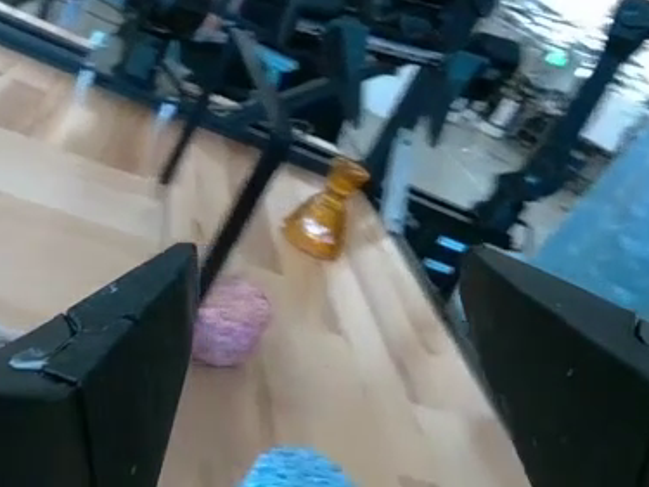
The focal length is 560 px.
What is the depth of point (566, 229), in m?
1.946
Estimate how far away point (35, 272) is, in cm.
28.6
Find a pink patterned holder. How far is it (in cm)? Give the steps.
Position in the image: (234, 312)
Endpoints: (208, 364), (248, 285)
Size in pixels = √((248 − 208)² + (364 − 285)²) = 89 px
Physical size ≈ 5.5 cm
Distance = focal length × physical size / size in pixels = 560 × 5.5 / 89 = 34.6 cm
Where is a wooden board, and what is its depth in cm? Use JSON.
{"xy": [353, 387], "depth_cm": 40.0}
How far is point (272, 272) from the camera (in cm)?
49.6
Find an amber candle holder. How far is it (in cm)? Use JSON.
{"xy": [315, 222], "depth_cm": 58.3}
